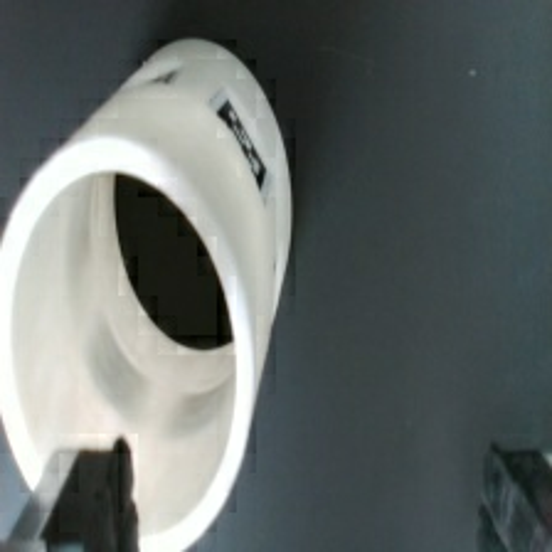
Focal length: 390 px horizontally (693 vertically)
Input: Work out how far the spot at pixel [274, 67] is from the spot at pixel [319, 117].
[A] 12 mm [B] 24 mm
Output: B
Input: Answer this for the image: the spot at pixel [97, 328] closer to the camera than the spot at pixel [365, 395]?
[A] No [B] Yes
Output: B
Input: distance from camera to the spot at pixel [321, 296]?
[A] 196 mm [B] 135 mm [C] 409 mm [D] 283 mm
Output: A
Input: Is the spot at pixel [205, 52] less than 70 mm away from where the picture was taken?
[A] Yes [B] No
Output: B
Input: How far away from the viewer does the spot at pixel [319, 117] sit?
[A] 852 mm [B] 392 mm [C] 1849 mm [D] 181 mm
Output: D
